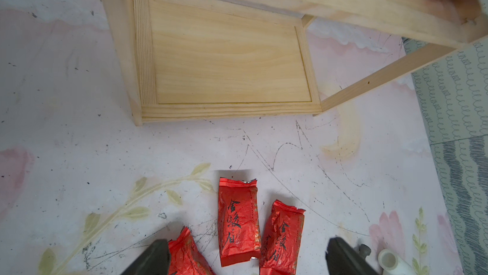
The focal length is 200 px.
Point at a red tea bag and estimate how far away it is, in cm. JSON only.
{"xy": [284, 223], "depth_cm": 28.1}
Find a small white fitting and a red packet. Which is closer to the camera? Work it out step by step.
Small white fitting: at (398, 274), depth ≈ 34.5 cm
Red packet: at (238, 225), depth ≈ 25.4 cm
Compare the depths: 25.4 < 34.5
Answer: red packet
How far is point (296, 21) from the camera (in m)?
0.38
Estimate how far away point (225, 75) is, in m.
0.30
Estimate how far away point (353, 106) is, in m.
0.44
